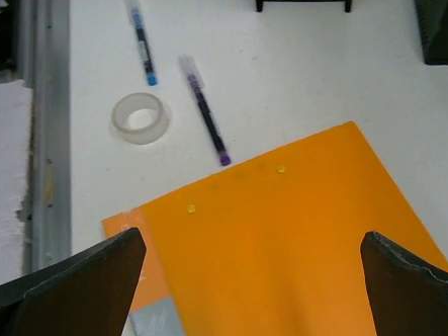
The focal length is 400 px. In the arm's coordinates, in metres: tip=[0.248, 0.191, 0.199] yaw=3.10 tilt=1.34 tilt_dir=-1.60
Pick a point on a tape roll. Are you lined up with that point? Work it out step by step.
Tape roll: at (137, 102)
Going straight down, the gripper lands at: (268, 317)
Offset right in the image ≈ -0.135 m
Offset up in the image ≈ 0.210 m
Image right, in the arm's axes = (cos(yaw), sin(yaw)) = (cos(3.10), sin(3.10)) = (-0.999, 0.042)
Image up, in the arm's axes = (-sin(yaw), cos(yaw)) = (-0.042, -0.999)
Move = offset right · image right + offset up · image up = -0.135 · (-0.999, 0.042) + 0.210 · (-0.042, -0.999) = (0.126, -0.215) m
New position = tip + move = (0.248, 0.191) + (0.126, -0.215) = (0.374, -0.024) m
Distance to move = √(0.126² + (-0.215)²) = 0.249 m
Lined up (within 0.02 m)? 0.249 ≥ 0.02, so no
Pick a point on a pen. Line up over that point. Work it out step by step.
Pen: at (188, 65)
Going straight down, the gripper lands at: (268, 317)
Offset right in the image ≈ -0.088 m
Offset up in the image ≈ 0.265 m
Image right, in the arm's axes = (cos(yaw), sin(yaw)) = (cos(3.10), sin(3.10)) = (-0.999, 0.042)
Image up, in the arm's axes = (-sin(yaw), cos(yaw)) = (-0.042, -0.999)
Move = offset right · image right + offset up · image up = -0.088 · (-0.999, 0.042) + 0.265 · (-0.042, -0.999) = (0.077, -0.268) m
New position = tip + move = (0.248, 0.191) + (0.077, -0.268) = (0.325, -0.077) m
Distance to move = √(0.077² + (-0.268)²) = 0.279 m
Lined up before the move (within 0.02 m)? 0.279 ≥ 0.02, so no
